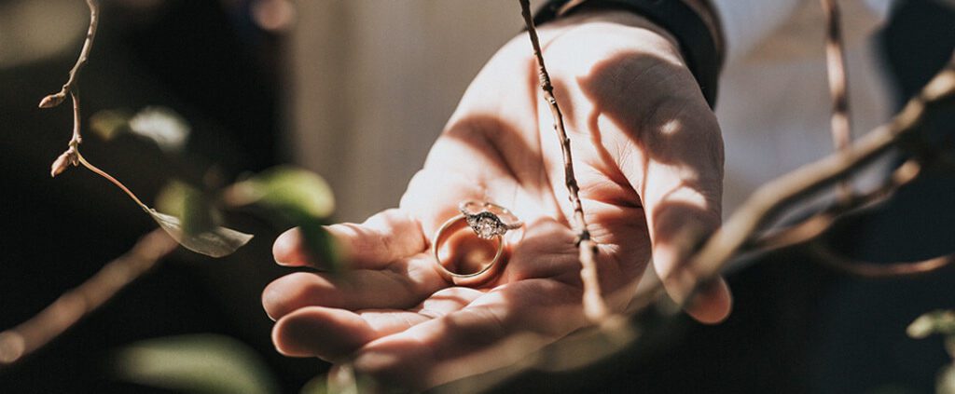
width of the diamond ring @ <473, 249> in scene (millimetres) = 18
